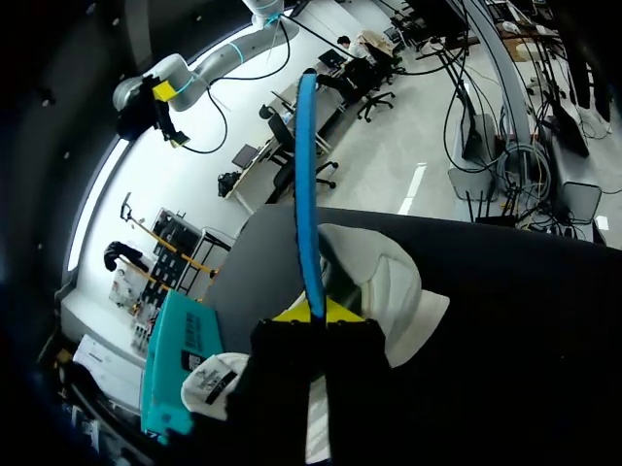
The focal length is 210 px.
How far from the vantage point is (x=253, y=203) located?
3056 mm

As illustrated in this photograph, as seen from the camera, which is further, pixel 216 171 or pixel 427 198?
pixel 216 171

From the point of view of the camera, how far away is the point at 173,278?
2.25m

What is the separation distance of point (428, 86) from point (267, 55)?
2.76 metres

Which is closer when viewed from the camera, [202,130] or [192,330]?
[192,330]

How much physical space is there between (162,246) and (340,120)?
3623 millimetres

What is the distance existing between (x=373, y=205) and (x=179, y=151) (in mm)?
2757

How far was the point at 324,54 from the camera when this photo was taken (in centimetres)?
292.6

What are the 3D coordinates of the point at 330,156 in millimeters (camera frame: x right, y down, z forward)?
(212, -989, 2704)

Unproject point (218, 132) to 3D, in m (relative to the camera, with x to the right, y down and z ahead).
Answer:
(-1.476, -1.457, 2.612)

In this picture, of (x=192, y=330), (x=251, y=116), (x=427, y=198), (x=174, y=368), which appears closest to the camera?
(x=174, y=368)

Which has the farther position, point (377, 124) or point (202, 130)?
point (202, 130)

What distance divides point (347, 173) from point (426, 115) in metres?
1.09

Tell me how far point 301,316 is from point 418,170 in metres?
1.55

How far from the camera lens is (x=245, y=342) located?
33.7 centimetres

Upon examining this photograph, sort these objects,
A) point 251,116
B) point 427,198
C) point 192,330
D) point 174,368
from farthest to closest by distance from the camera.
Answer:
point 251,116
point 427,198
point 192,330
point 174,368

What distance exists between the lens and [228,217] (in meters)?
2.93

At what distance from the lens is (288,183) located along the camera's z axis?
2147 millimetres

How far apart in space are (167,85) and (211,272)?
2434mm

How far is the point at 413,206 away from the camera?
1.22 metres

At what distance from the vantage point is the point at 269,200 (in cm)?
321.4

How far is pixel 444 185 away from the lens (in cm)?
109.5

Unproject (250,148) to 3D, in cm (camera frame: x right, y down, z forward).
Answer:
(-95.9, -118.4, 274.6)
